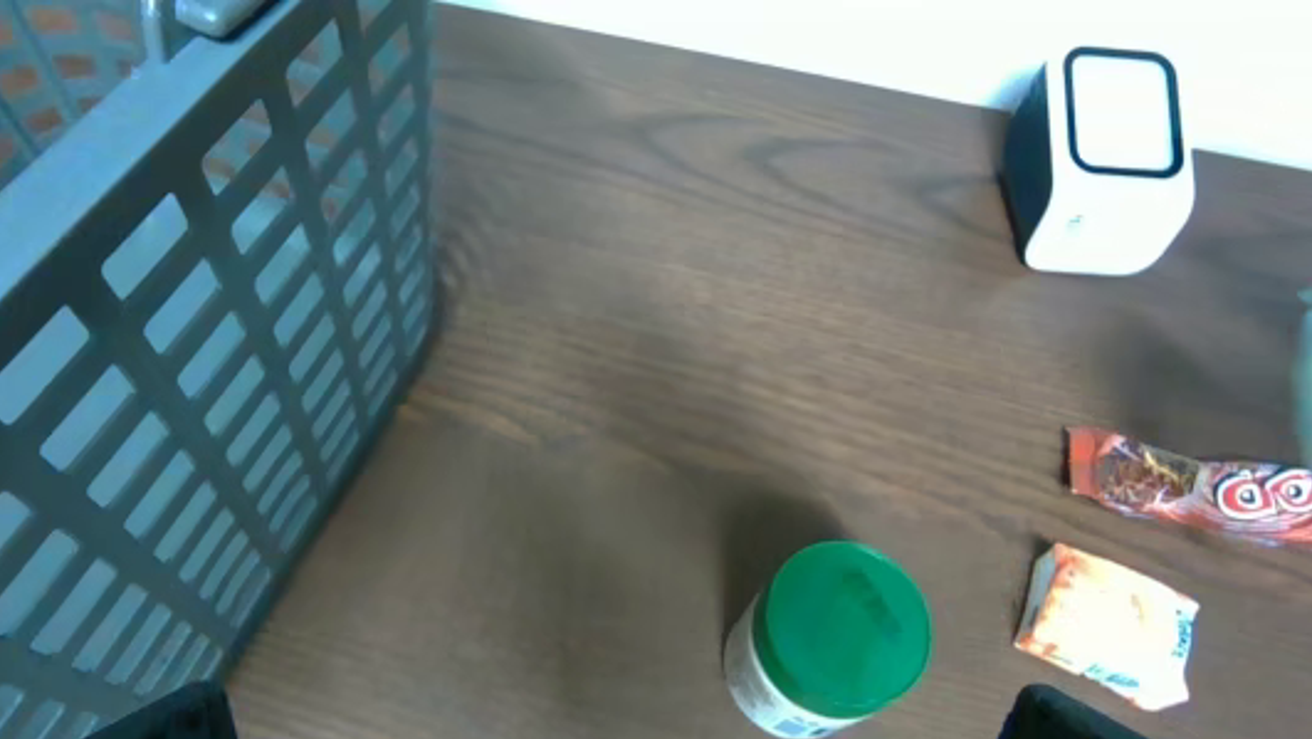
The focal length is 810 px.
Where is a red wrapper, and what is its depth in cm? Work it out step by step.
Location: (1199, 490)
Edge pixels: (1192, 526), (1205, 460)
Size in the image = sqrt((1205 - 1192)**2 + (526 - 460)**2) = 67 px
Physical size ~ 3.6 cm
Distance = focal length * physical size / size in the image = 810 * 3.6 / 67 = 43.5 cm
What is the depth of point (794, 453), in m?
0.440
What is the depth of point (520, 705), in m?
0.369
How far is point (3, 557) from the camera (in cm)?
17.8
